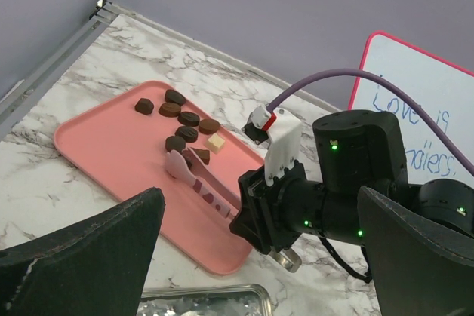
On which side, left or right, of the fingers is the chocolate at (144,105)? left
If I wanted my jaws lined up with the pink tray at (111,139), how far would I slide sideways? 22.6 cm to the left
What distance along the pointing axis separates the jaws from the pink tray at (111,139)? 23.5 cm
